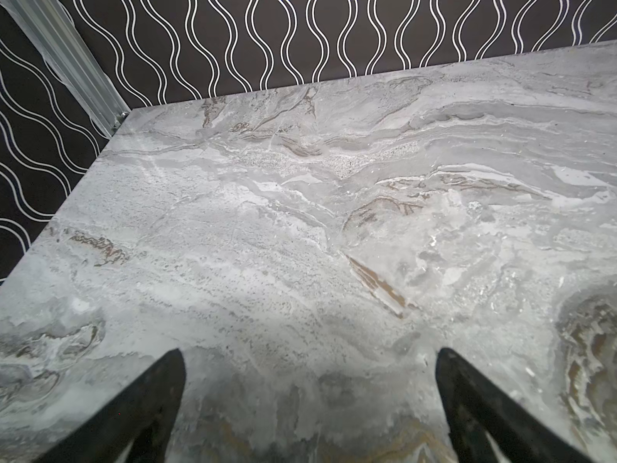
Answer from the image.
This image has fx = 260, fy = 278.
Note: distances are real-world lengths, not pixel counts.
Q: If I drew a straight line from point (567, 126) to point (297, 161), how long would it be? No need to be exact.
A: Somewhere around 26cm.
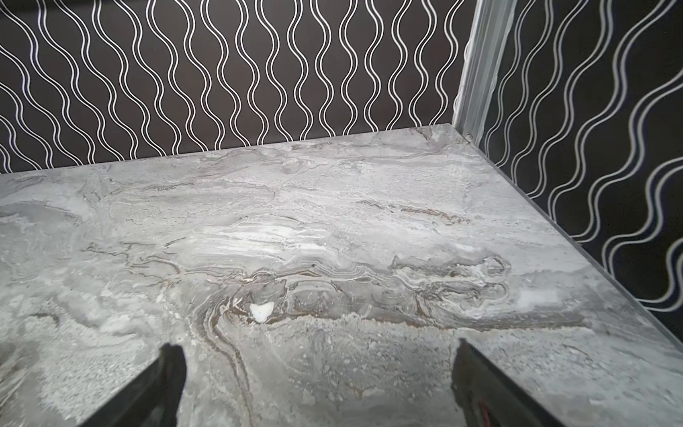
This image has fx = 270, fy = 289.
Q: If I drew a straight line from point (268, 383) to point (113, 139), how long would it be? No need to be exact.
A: Somewhere around 52cm.
